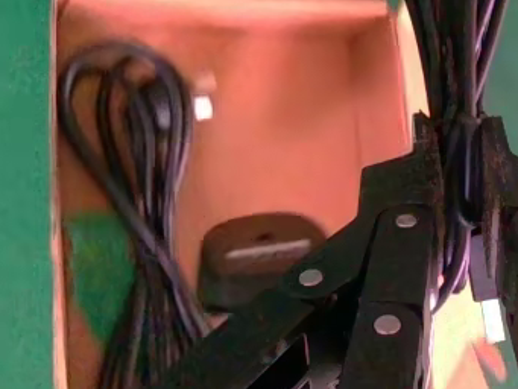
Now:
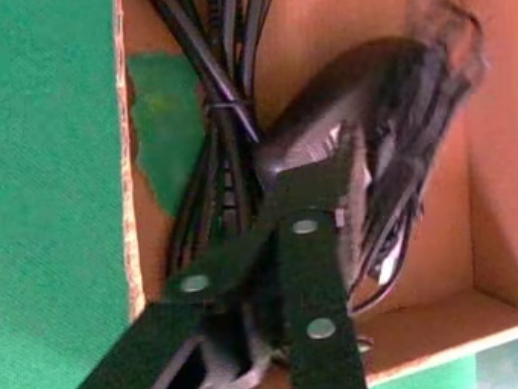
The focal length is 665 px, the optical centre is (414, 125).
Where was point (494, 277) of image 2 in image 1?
hidden
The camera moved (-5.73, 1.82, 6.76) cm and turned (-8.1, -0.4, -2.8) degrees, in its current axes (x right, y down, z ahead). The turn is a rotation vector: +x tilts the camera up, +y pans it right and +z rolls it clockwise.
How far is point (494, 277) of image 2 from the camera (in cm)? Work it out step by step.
In image 1: hidden, so can't triangulate
Depth by eye ≈ 34.6 cm
